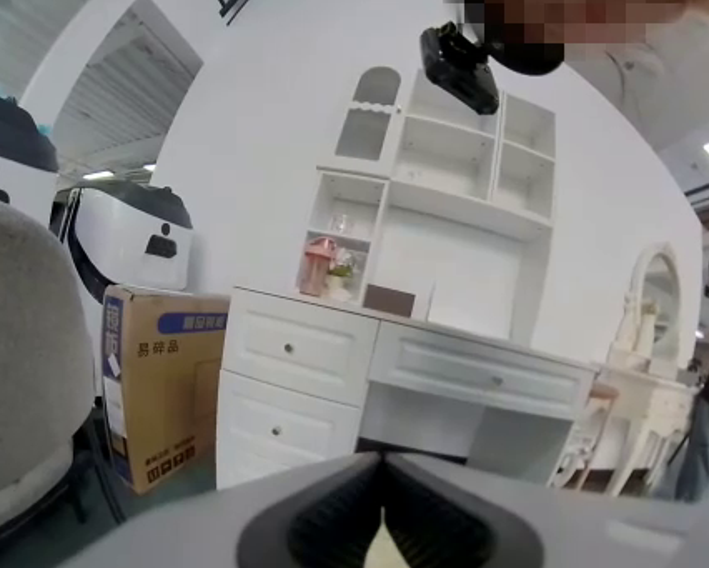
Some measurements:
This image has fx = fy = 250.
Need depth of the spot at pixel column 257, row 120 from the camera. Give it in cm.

136.5 cm

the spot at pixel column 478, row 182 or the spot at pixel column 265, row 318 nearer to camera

The spot at pixel column 265, row 318

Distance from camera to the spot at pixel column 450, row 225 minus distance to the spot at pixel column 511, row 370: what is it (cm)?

66.4 cm

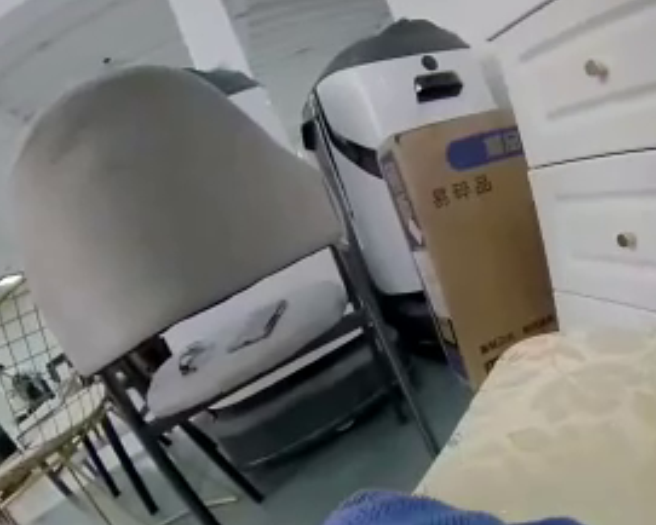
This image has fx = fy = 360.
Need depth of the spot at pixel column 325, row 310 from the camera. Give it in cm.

62.9 cm

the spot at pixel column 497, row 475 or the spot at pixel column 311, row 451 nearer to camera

The spot at pixel column 497, row 475

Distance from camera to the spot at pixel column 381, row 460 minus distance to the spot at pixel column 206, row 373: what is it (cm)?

21.8 cm

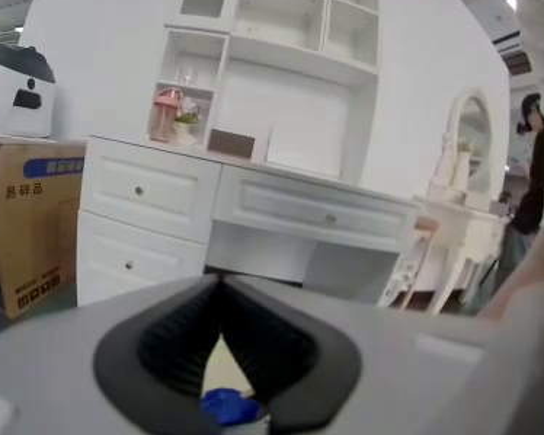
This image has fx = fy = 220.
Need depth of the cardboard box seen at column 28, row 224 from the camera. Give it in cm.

48.0 cm

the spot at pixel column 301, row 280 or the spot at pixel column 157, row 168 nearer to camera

The spot at pixel column 157, row 168

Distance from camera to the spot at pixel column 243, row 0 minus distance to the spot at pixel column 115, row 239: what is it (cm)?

26.5 cm

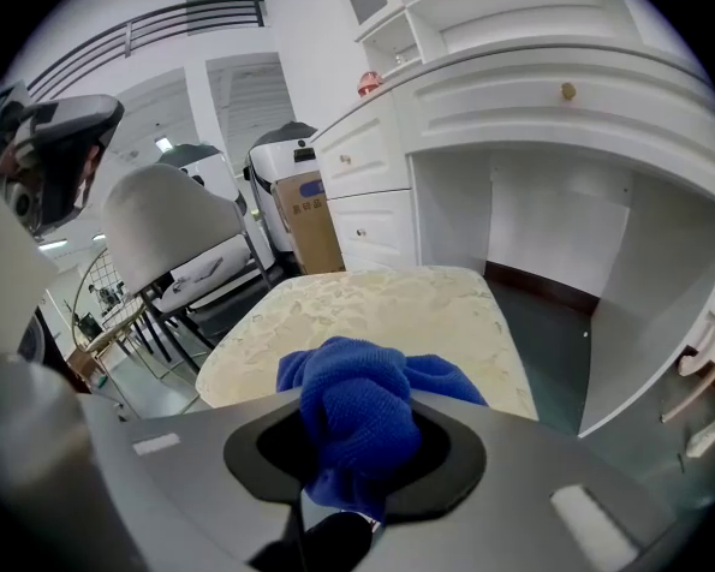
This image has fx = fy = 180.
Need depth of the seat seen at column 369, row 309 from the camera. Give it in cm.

19.4 cm

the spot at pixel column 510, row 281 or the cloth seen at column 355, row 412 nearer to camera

The cloth seen at column 355, row 412

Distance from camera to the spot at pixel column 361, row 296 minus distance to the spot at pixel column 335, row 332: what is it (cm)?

4.2 cm

